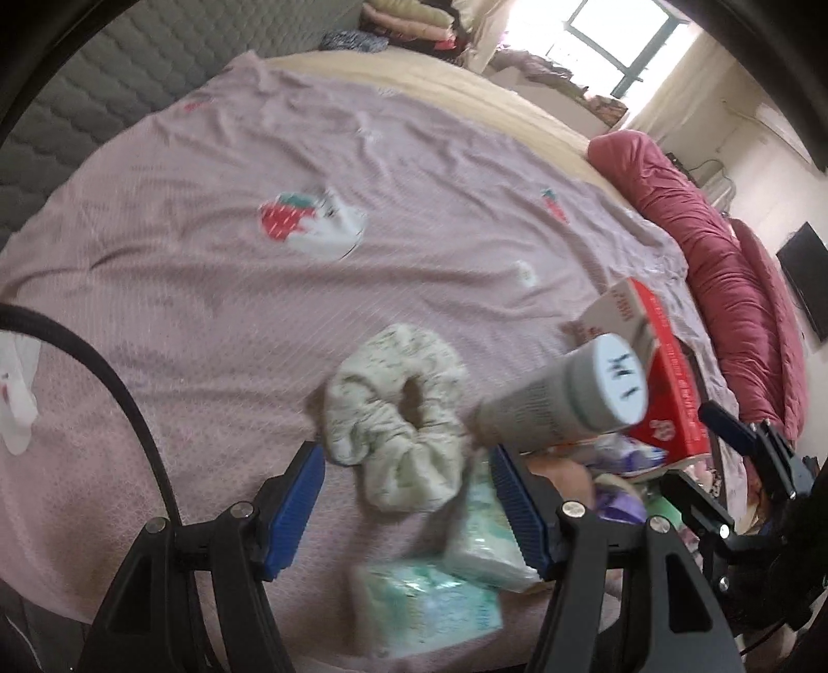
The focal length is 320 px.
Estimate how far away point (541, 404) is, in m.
0.160
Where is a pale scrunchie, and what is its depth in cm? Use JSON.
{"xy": [412, 468], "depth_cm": 15.3}
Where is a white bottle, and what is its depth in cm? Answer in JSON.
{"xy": [588, 393], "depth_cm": 13.2}
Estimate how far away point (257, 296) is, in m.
0.181
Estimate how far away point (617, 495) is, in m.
0.154
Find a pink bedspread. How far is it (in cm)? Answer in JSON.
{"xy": [225, 325], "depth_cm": 16.6}
